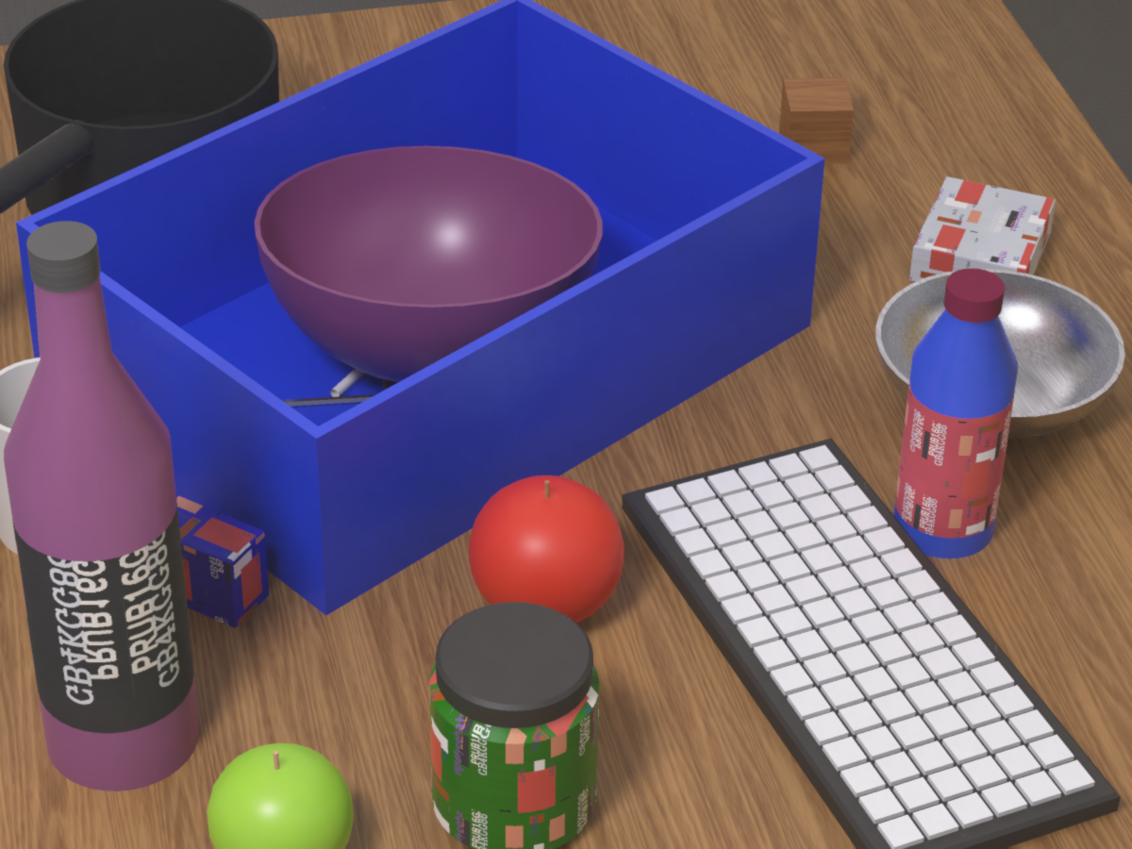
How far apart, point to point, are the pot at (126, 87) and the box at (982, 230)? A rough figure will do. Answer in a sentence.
In the real scene, the pot at (126, 87) and the box at (982, 230) are separated by 2 ft, point to point.

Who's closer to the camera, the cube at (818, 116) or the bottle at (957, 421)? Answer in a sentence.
From the camera's viewpoint, the closer of the cube at (818, 116) and the bottle at (957, 421) is the bottle.

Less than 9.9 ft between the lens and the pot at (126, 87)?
Yes

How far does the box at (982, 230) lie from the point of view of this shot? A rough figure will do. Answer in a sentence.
The distance from the camera to the box at (982, 230) is 5 ft.

